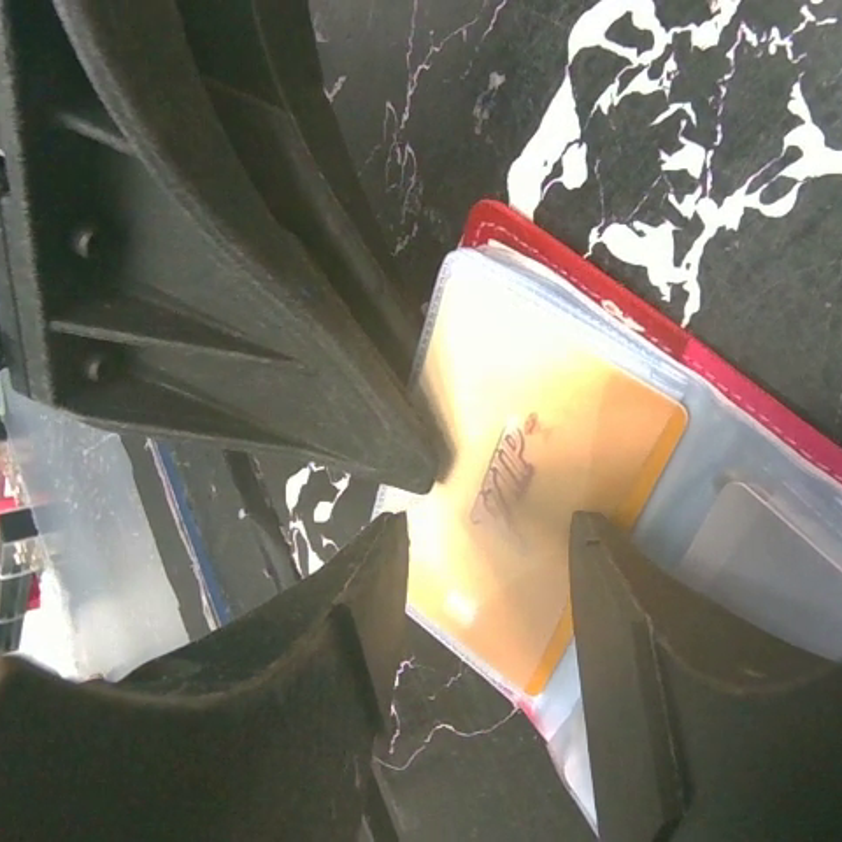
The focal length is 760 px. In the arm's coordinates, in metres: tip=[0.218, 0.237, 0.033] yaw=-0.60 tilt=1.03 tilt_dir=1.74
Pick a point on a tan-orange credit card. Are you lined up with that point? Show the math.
Tan-orange credit card: at (560, 430)
Where the gripper would land, going straight down: (537, 511)
Offset right in the image ≈ 0.006 m
Offset up in the image ≈ 0.019 m
Image right, in the arm's axes = (cos(yaw), sin(yaw)) = (cos(-0.60), sin(-0.60)) = (0.825, -0.565)
Image up, in the arm's axes = (-sin(yaw), cos(yaw)) = (0.565, 0.825)
Move = offset right · image right + offset up · image up = 0.006 · (0.825, -0.565) + 0.019 · (0.565, 0.825) = (0.016, 0.012) m
New position = tip + move = (0.218, 0.237) + (0.016, 0.012) = (0.234, 0.249) m
Distance to move = √(0.016² + 0.012²) = 0.02000 m
Lined up (within 0.02 m)? 0.02000 ≥ 0.02, so no
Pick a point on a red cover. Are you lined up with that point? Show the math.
Red cover: at (493, 227)
Where the gripper would land, going straight down: (537, 511)
Offset right in the image ≈ -0.019 m
Offset up in the image ≈ 0.058 m
Image right, in the arm's axes = (cos(yaw), sin(yaw)) = (cos(-0.60), sin(-0.60)) = (0.825, -0.565)
Image up, in the arm's axes = (-sin(yaw), cos(yaw)) = (0.565, 0.825)
Move = offset right · image right + offset up · image up = -0.019 · (0.825, -0.565) + 0.058 · (0.565, 0.825) = (0.017, 0.059) m
New position = tip + move = (0.218, 0.237) + (0.017, 0.059) = (0.235, 0.296) m
Distance to move = √(0.017² + 0.059²) = 0.061 m
Lined up (within 0.02 m)? 0.061 ≥ 0.02, so no
